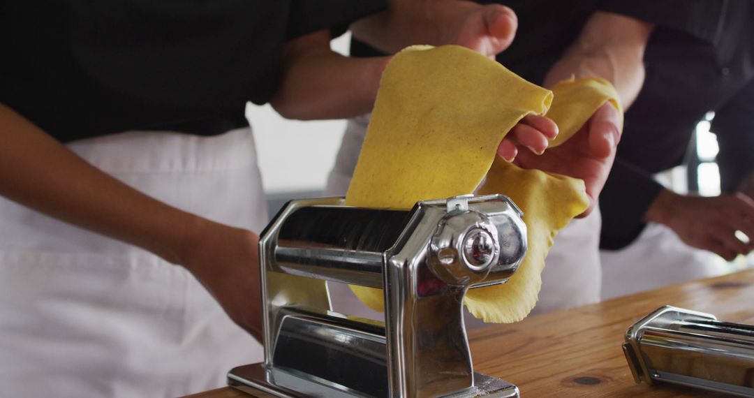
How much farther from the camera is pixel (198, 20) than the pasta machine adjustment knob located at (463, 248) (centimeters)? Format: JSON
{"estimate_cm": 45.2}
Seen from the camera, which is farther off, the pasta dough emerging from roller or pixel (19, 260)? Format: JSON
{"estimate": "pixel (19, 260)"}
How far is pixel (465, 119) from where the picture was taken (centimeters)? Format: JSON
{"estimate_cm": 98.9}
How far do you reckon the pasta machine adjustment knob located at (463, 248) is from the pasta dough emerging from roller located at (461, 152) (centimeters)? Format: JSON
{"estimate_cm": 9.2}
What's the depth of pixel (167, 145) in this frame (centimeters)? Format: JSON
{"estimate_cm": 143.1}
Checking: how far is pixel (198, 20) from pixel (19, 260) (centimeters)? Format: JSON
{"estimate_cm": 34.7}
